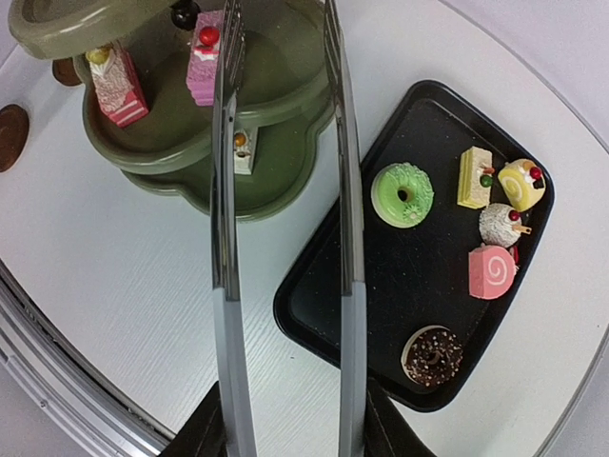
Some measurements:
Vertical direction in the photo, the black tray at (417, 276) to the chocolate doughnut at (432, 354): down.
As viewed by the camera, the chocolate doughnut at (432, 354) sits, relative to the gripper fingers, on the right.
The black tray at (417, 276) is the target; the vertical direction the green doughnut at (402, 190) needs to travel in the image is down.
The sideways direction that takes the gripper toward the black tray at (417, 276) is right.
